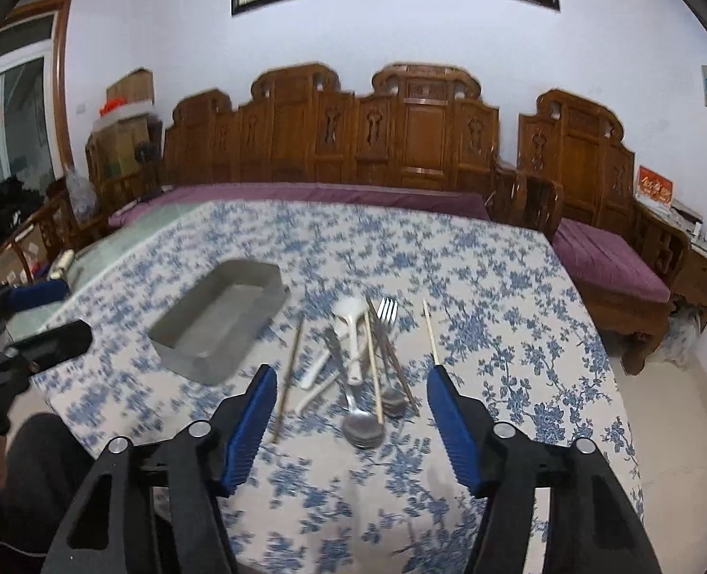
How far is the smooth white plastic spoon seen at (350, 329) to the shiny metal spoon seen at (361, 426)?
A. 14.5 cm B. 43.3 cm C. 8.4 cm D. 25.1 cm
A
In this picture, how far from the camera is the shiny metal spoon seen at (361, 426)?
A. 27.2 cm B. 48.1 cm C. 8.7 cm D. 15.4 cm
A
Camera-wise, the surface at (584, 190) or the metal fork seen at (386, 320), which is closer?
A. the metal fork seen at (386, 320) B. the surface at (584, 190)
A
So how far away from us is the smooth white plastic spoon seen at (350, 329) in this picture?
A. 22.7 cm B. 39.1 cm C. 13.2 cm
B
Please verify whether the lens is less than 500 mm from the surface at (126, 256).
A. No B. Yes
A
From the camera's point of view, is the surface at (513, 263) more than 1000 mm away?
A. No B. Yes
A
